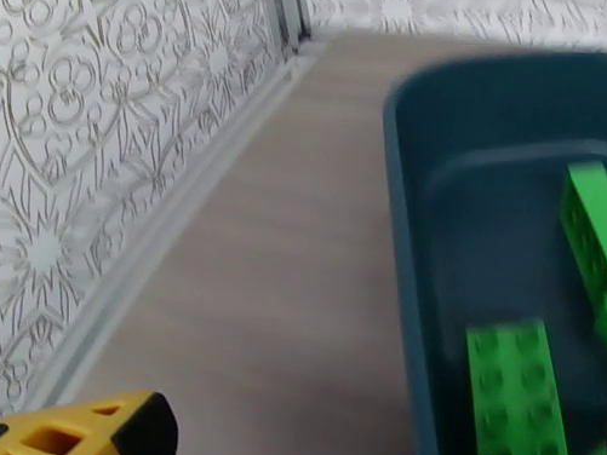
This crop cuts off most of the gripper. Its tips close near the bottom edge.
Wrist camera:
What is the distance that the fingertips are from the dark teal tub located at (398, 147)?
Distance from the fingertips to the dark teal tub located at (398, 147): 13.6 cm.
